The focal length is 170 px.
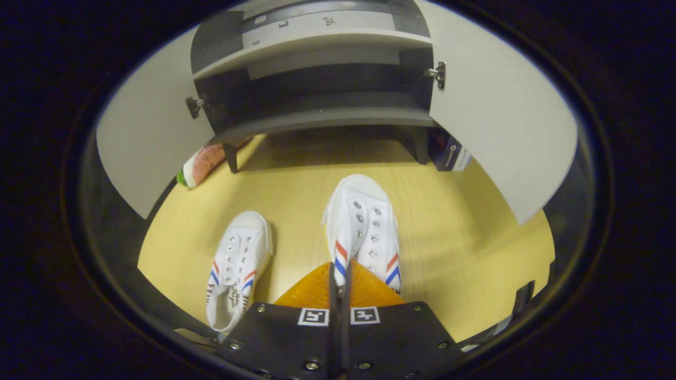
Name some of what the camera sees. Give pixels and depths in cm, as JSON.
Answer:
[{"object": "shoe cabinet", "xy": [317, 113], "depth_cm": 32.2}, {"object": "counter", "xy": [459, 247], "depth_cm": 21.8}]

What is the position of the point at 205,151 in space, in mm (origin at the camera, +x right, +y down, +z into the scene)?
(-406, -148, 381)

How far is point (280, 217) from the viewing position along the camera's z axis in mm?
297

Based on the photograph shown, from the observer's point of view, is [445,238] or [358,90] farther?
[358,90]

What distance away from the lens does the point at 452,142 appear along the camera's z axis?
28.7 centimetres

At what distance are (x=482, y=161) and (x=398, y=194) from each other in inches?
6.91

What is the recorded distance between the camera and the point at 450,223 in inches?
9.94

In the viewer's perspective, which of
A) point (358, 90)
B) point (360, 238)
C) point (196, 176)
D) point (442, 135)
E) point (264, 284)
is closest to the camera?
point (360, 238)

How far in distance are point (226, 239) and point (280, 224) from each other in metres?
0.10

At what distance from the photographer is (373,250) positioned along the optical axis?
150 millimetres

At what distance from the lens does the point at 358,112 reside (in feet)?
1.01

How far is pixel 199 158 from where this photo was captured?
36.6cm

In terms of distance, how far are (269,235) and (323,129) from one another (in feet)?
1.46

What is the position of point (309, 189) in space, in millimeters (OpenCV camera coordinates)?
(-62, -10, 340)

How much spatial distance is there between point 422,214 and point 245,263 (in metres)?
0.30

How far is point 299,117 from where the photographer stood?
0.32m

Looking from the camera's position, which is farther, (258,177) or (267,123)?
(258,177)

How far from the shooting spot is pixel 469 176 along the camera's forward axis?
0.33 metres
